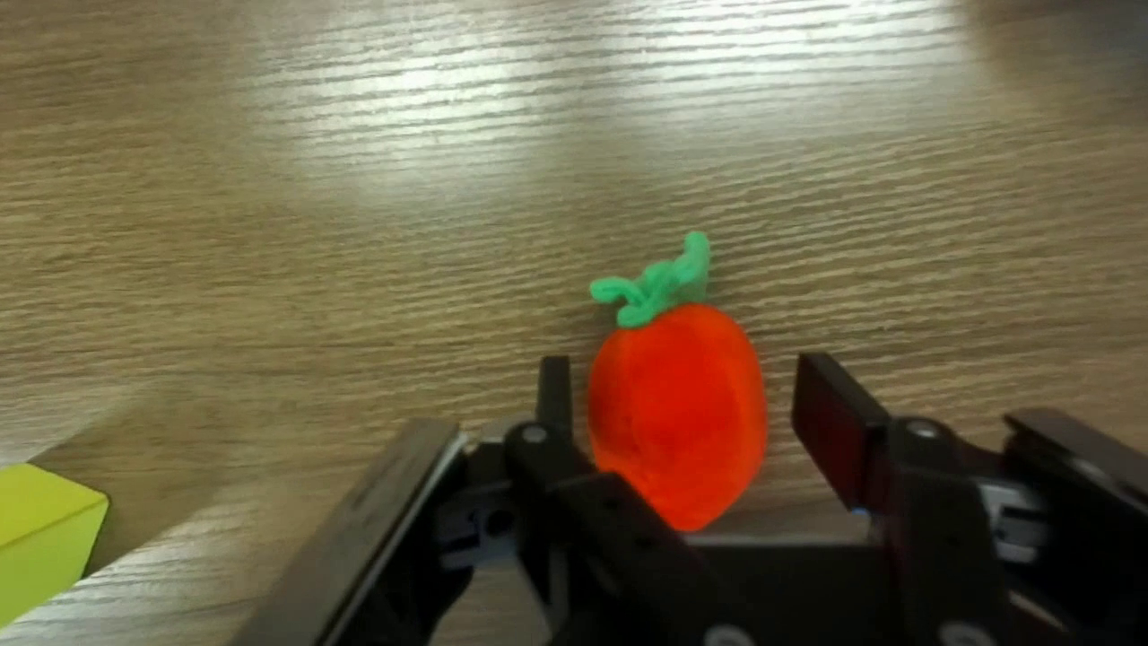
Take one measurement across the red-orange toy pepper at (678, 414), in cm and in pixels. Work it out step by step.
Physical size ~ 6.7 cm
Edges: (621, 278), (720, 513)
Size in pixels = sqrt((720 - 621)**2 + (513 - 278)**2) = 255 px
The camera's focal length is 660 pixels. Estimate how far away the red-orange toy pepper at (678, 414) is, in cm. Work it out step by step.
Depth = focal length * physical size / size in pixels = 660 * 6.7 / 255 = 17.3 cm
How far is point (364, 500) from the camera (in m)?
0.10
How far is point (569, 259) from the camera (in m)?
0.20
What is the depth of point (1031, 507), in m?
0.11
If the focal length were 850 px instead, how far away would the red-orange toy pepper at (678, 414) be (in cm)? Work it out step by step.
Depth = focal length * physical size / size in pixels = 850 * 6.7 / 255 = 22.3 cm
